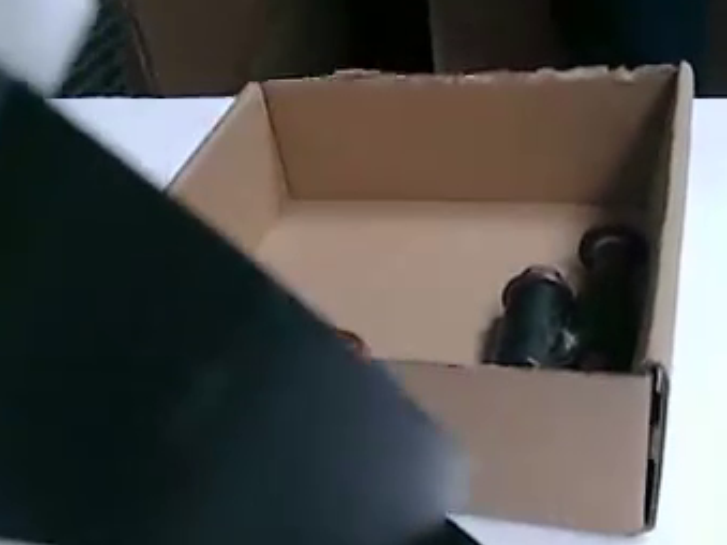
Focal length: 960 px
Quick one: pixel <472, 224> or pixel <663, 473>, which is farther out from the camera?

Pixel <472, 224>.

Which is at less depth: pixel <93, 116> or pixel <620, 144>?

Pixel <620, 144>.

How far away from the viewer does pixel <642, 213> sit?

34.7 centimetres.

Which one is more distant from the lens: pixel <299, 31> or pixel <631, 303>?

Pixel <299, 31>.

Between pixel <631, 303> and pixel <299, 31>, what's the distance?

111.3 centimetres.

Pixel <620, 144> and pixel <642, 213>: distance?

2.5 centimetres.

